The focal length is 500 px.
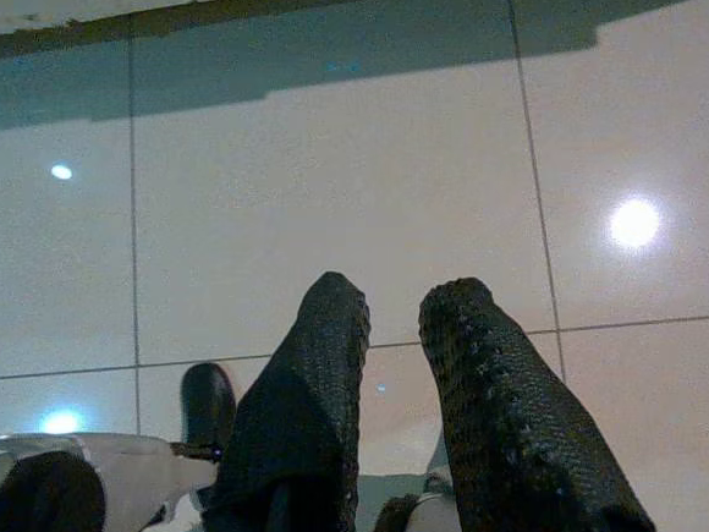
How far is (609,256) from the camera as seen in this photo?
2.041 ft

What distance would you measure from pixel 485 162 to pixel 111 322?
559mm

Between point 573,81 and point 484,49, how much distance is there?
12.7 centimetres

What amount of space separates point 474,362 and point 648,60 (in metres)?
0.744

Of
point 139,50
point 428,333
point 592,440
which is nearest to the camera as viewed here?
point 592,440

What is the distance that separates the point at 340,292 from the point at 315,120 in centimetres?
64.9

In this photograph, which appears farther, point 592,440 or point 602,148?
point 602,148

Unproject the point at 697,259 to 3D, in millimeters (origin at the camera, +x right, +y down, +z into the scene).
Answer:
(428, -8, 605)

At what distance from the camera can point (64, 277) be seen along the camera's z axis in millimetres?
713

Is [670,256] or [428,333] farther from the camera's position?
[670,256]

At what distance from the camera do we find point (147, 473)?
41.0 cm

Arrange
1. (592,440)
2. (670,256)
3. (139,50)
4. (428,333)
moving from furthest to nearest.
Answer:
(139,50) > (670,256) > (428,333) > (592,440)

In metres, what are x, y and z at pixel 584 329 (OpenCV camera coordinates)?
(0.292, 0.080, 0.620)

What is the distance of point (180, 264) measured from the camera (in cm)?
69.4

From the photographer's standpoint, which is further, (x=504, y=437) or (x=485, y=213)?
(x=485, y=213)

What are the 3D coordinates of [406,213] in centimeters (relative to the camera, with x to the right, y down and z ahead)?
(7.0, -7.1, 66.3)

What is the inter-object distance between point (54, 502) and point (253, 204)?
45.2 centimetres

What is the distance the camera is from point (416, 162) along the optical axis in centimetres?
66.9

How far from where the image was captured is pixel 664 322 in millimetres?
608

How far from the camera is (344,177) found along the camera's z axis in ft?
2.228

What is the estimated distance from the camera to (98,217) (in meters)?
0.718

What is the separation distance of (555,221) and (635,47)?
26.3cm

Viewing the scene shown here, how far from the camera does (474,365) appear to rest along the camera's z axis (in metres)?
0.071
